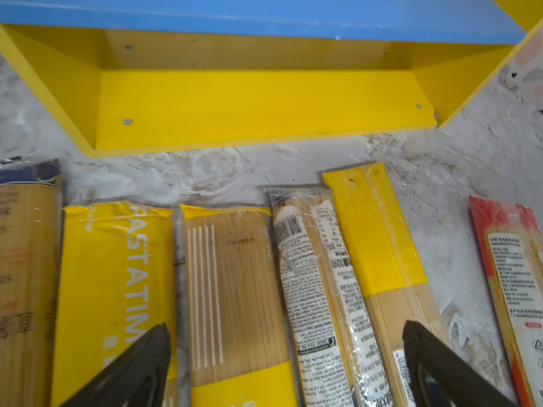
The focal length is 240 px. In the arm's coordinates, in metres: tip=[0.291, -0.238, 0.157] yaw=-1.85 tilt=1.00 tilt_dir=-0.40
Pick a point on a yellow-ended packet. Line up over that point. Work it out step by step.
Yellow-ended packet: at (117, 259)
Where the gripper would land: (256, 348)
Gap right in the picture ≈ -0.120 m
Gap up in the picture ≈ 0.061 m
Picture right, in the arm's axes = (cos(yaw), sin(yaw)) = (cos(-1.85), sin(-1.85)) = (-0.276, -0.961)
Picture up, in the arm's axes = (-sin(yaw), cos(yaw)) = (0.961, -0.276)
Move = gap right × picture right + gap up × picture up = -0.120 × (-0.276, -0.961) + 0.061 × (0.961, -0.276) = (0.092, 0.098) m
Goal = tip + move = (0.291, -0.238) + (0.092, 0.098) = (0.383, -0.140) m
Distance to move = √(0.092² + 0.098²) = 0.134 m
Lined up before moving (within 0.02 m)? 0.134 ≥ 0.02, so no
